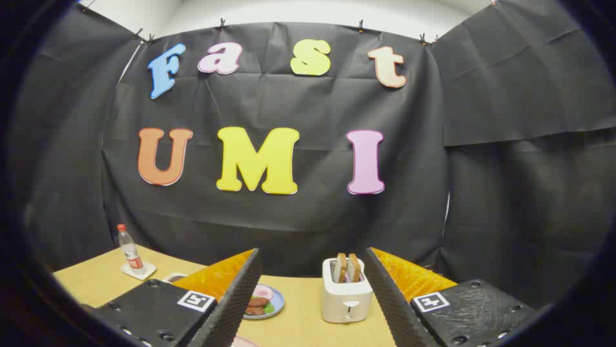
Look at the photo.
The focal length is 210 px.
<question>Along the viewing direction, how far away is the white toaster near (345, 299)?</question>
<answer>40.0 cm</answer>
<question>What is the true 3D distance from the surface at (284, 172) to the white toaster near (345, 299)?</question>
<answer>60.1 cm</answer>
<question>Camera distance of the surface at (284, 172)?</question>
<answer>85.4 cm</answer>
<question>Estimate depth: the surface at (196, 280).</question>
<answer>8.9 cm</answer>
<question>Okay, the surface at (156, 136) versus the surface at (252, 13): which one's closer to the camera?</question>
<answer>The surface at (156, 136)</answer>
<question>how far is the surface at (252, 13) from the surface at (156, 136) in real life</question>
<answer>105.7 cm</answer>
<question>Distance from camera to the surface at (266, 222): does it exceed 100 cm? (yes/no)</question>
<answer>No</answer>
